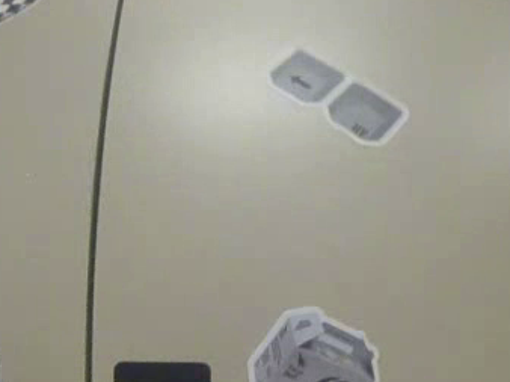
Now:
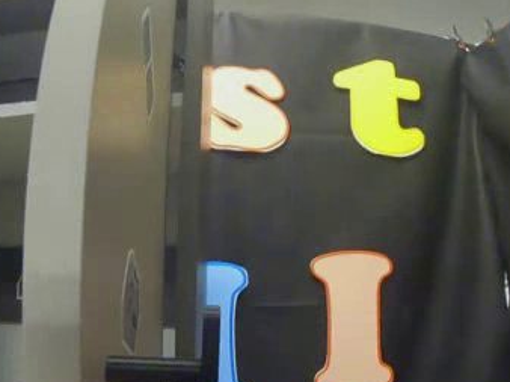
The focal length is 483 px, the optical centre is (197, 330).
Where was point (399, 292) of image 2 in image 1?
out of view
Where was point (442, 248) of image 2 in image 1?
out of view
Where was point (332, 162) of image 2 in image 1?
hidden
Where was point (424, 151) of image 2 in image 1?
out of view
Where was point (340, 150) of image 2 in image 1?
hidden
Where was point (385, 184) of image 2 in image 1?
out of view
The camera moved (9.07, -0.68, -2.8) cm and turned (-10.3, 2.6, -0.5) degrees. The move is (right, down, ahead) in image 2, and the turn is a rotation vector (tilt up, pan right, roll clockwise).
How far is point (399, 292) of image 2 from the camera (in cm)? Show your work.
Same point in image 1: out of view, so can't triangulate
Depth ≈ 52.9 cm
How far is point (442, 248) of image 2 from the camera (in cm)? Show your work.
Same point in image 1: out of view, so can't triangulate
Depth ≈ 52.6 cm
